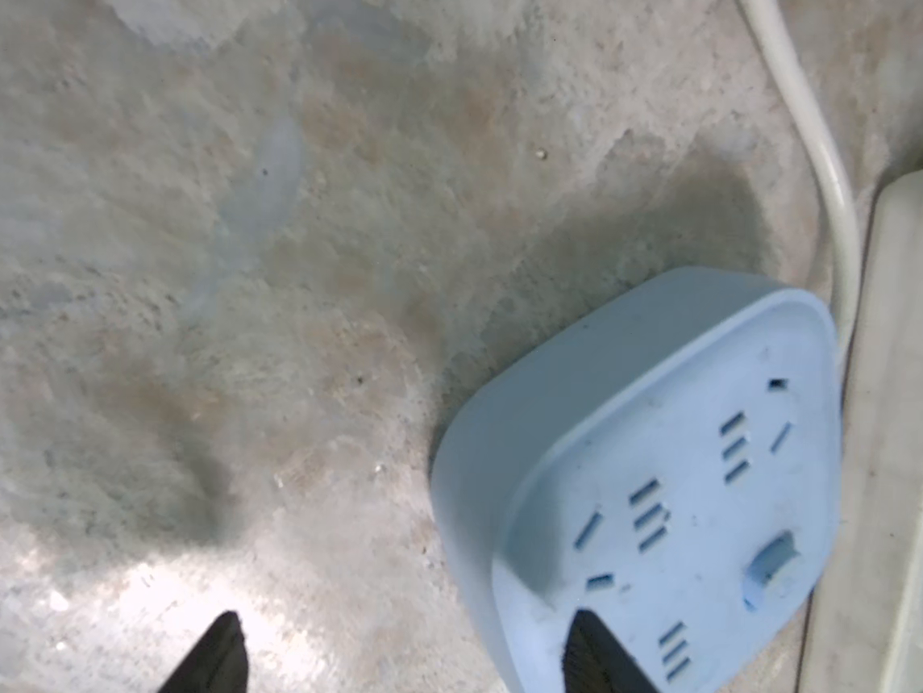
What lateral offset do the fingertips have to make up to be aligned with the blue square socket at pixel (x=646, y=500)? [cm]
Right by 4.7 cm.
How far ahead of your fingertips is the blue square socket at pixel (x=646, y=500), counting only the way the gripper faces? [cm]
1.7 cm.
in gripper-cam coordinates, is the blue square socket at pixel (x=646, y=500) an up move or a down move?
Up.
